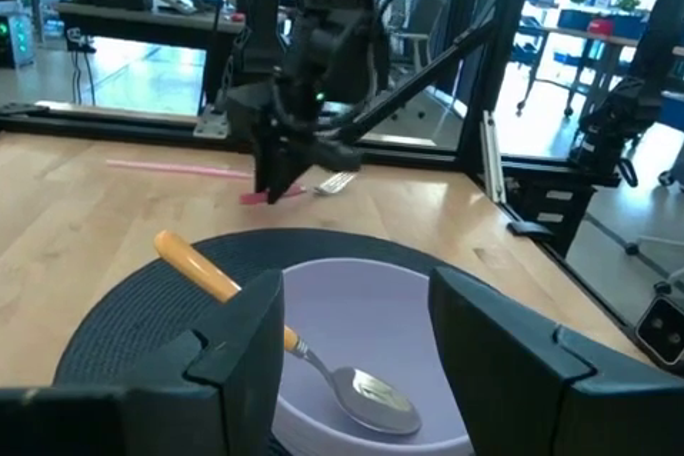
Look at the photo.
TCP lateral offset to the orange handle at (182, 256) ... left by 2.7 in
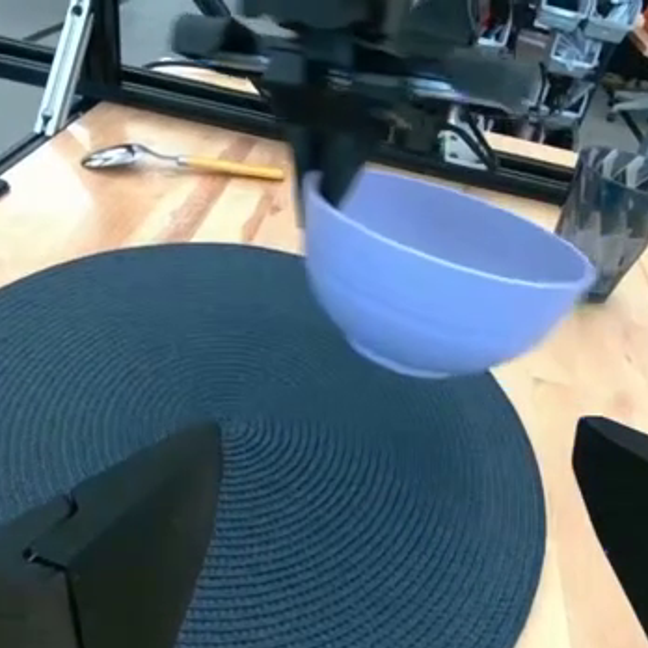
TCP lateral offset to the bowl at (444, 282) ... right by 1.4 in
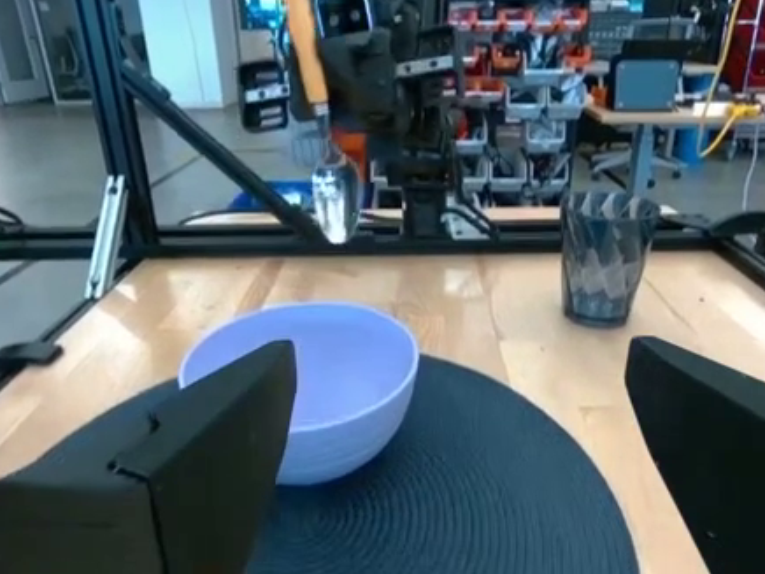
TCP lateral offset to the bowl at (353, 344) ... left by 1.9 in
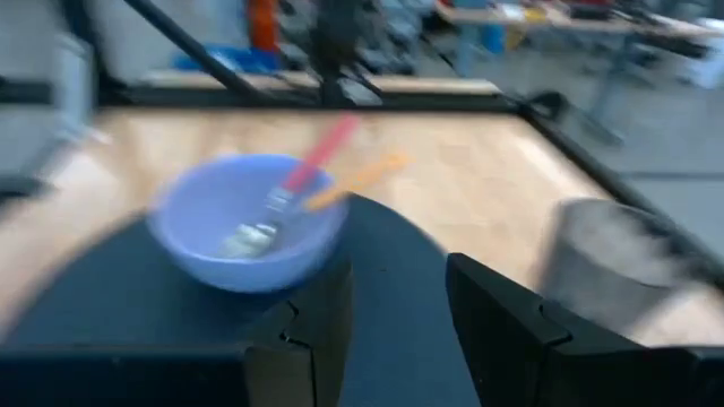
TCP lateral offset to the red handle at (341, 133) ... left by 1.3 in
